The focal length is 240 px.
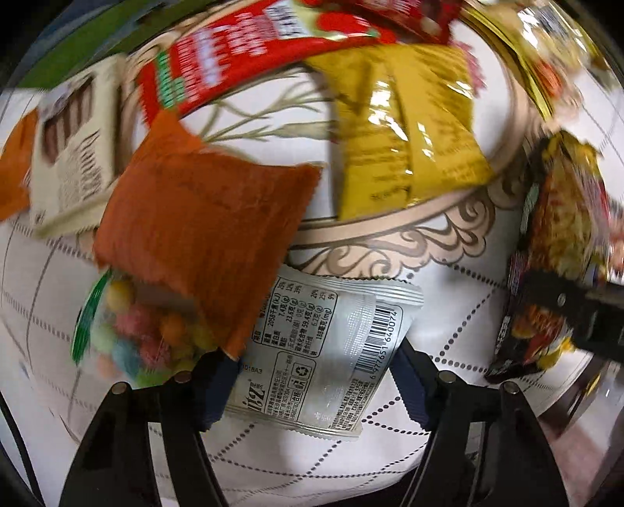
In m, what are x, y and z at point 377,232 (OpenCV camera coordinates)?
(0.029, -0.012, 0.102)

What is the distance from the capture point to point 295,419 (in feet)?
0.329

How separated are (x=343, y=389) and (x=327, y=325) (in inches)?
1.34

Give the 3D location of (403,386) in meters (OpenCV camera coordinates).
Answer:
(0.038, 0.052, 0.083)

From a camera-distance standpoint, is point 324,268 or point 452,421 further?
point 324,268

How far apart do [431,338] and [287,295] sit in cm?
7.4

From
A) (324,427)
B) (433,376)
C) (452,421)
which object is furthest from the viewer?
(324,427)

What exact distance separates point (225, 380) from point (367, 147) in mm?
110

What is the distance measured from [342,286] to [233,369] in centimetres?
5.9

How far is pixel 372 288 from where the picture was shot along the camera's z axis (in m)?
0.096

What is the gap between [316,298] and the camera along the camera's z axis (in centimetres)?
9.2

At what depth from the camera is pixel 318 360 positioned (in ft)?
0.309

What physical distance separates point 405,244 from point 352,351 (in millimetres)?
52

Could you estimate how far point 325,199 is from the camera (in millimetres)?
101

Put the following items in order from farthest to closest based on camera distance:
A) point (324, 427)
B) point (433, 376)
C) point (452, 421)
1. point (324, 427)
2. point (433, 376)
3. point (452, 421)

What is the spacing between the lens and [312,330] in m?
0.093

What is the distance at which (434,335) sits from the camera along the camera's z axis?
10.3 centimetres

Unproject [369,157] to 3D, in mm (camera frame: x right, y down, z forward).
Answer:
(23, -42, 89)

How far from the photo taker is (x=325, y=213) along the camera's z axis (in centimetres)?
10.2

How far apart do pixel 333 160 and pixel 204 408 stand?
0.359 ft

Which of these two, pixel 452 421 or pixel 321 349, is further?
pixel 321 349

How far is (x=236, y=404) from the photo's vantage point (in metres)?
0.101
